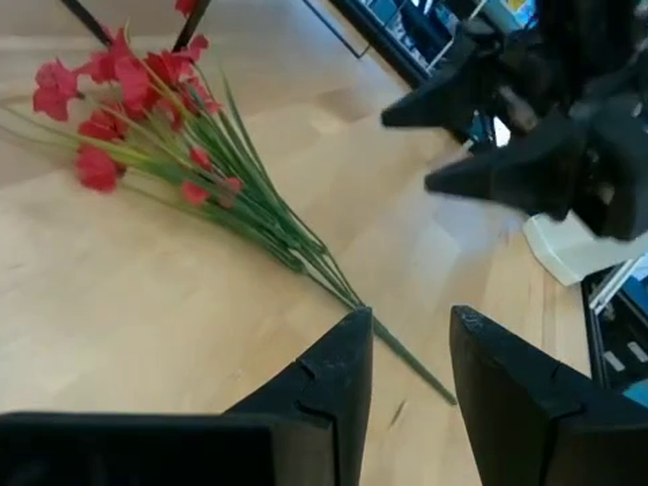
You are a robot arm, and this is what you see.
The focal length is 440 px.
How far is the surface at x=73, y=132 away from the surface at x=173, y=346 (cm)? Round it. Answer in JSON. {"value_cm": 14}
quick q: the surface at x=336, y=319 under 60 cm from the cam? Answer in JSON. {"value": true}
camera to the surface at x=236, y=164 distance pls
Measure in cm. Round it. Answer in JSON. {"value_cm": 29}
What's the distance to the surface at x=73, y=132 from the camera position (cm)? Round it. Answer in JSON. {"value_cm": 27}
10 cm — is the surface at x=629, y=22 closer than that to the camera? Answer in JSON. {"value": false}
